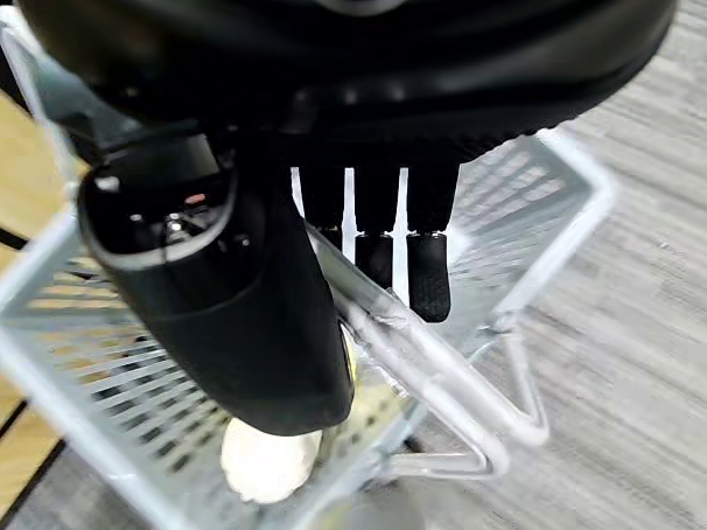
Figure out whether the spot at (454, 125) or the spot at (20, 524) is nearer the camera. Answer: the spot at (454, 125)
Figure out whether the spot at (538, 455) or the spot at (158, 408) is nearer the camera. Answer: the spot at (158, 408)
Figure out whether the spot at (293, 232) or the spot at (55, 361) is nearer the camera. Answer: the spot at (293, 232)
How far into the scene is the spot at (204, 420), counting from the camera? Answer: 30.4 centimeters
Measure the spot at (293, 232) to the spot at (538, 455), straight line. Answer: 61.5 centimeters
